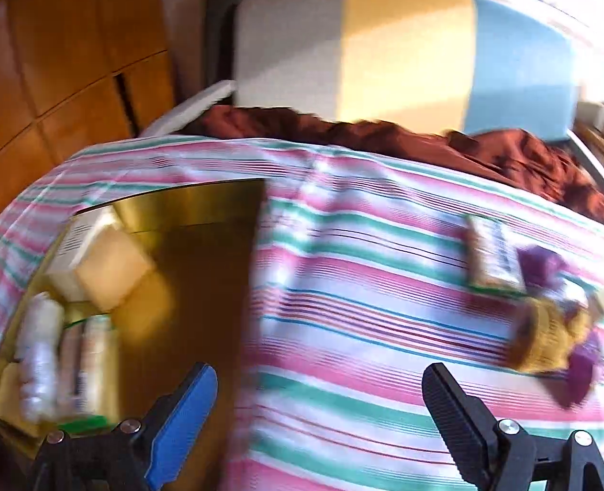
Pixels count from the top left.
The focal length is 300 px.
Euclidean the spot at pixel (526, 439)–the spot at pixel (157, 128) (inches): 26.8
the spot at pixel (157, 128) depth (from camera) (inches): 21.1
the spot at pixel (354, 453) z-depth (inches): 5.5
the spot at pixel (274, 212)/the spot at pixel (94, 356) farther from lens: spot at pixel (274, 212)
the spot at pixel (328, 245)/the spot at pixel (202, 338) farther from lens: spot at pixel (328, 245)
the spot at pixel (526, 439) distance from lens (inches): 1.9
